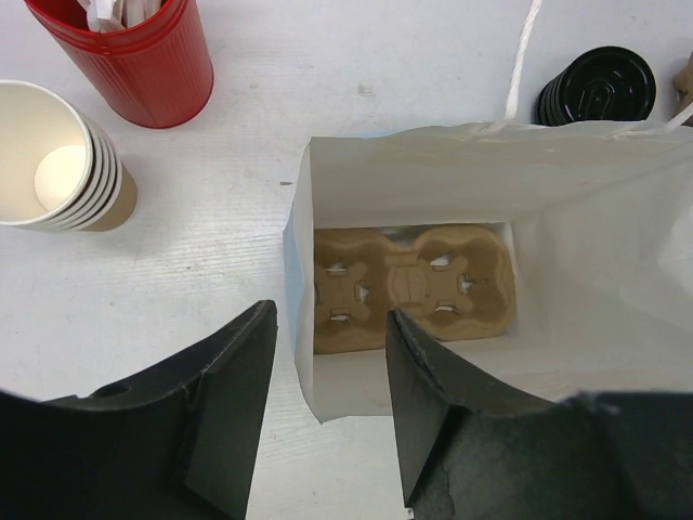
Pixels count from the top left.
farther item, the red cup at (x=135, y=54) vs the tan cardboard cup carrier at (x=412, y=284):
tan cardboard cup carrier
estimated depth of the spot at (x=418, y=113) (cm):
45
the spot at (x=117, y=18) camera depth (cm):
27
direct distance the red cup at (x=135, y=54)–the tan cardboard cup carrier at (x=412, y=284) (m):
0.28
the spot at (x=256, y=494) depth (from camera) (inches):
16
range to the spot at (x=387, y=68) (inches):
18
